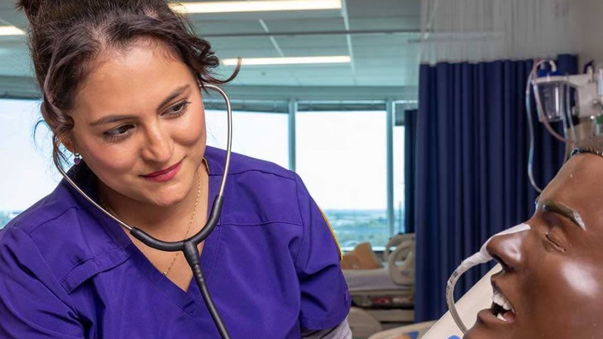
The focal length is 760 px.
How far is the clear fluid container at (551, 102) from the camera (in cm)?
358.2
